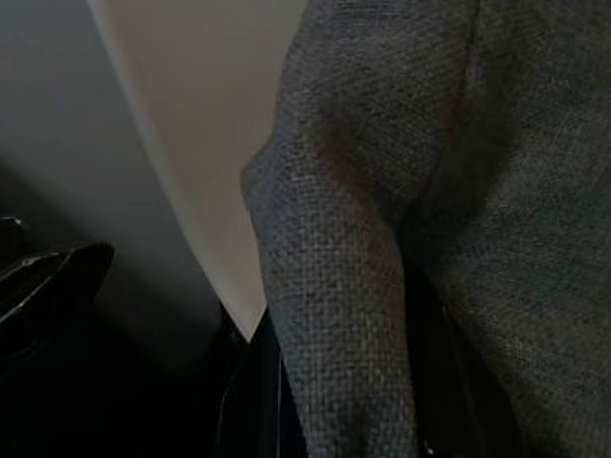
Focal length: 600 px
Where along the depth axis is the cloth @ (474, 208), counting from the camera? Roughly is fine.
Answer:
roughly 103 mm
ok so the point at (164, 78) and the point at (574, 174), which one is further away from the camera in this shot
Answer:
the point at (164, 78)
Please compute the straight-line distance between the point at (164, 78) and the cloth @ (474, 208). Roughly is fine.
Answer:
roughly 485 mm
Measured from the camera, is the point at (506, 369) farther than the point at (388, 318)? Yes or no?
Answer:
yes
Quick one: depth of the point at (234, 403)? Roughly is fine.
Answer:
roughly 73 mm
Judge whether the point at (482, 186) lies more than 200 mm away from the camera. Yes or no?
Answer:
no
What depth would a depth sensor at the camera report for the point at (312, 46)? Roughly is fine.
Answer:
roughly 93 mm
